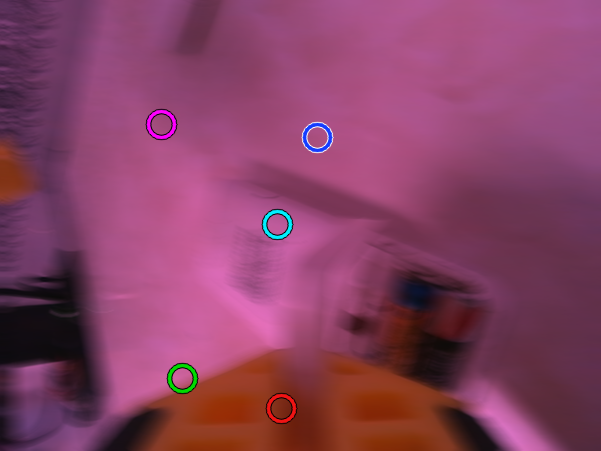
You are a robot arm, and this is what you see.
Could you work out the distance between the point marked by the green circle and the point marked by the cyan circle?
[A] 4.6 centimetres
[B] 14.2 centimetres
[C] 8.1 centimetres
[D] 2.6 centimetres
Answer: B
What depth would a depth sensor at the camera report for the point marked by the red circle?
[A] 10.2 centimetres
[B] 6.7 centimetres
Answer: B
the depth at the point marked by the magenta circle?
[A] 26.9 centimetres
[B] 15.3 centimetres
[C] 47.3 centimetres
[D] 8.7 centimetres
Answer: A
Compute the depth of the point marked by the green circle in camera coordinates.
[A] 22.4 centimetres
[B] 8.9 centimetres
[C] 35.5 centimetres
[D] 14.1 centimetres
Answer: A
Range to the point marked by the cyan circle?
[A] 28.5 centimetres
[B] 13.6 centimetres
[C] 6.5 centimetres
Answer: B
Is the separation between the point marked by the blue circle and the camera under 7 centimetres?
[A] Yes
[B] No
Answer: B
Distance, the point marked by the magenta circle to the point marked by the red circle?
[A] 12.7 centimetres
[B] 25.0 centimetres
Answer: B
